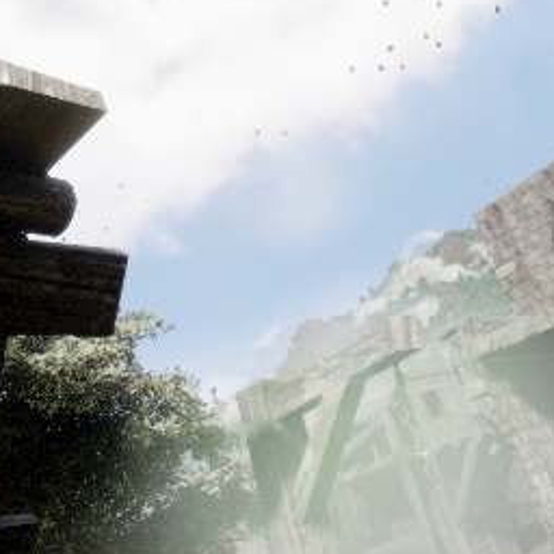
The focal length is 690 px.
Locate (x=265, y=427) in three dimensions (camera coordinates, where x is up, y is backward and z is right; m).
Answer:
(-0.96, -4.44, -0.06)

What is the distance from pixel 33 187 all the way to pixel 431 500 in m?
25.0

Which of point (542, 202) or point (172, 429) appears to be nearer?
point (172, 429)

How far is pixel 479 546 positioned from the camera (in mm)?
25660

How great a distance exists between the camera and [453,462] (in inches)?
1089

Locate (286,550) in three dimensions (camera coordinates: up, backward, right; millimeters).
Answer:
(-1664, -4239, 74)

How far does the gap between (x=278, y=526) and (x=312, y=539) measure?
0.78ft

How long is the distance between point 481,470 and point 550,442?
37.2 ft

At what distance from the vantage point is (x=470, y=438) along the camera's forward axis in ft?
83.2

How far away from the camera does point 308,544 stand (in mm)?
4182

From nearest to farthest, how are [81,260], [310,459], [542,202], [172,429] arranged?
[81,260] → [310,459] → [172,429] → [542,202]

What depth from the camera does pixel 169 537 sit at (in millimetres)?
13297

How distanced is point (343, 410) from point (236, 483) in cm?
1204

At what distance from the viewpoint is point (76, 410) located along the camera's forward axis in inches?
439

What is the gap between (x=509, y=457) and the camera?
28.8 metres

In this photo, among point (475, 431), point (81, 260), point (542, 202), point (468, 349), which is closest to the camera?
point (81, 260)

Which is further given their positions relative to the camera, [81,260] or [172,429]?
[172,429]

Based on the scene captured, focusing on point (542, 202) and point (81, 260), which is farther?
point (542, 202)

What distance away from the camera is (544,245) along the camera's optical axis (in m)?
20.8

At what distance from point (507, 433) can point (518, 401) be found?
102 centimetres

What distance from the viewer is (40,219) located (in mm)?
3423

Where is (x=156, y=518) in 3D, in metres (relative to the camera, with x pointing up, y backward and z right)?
(-4.61, -13.50, -2.24)

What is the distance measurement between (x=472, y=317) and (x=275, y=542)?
530 inches
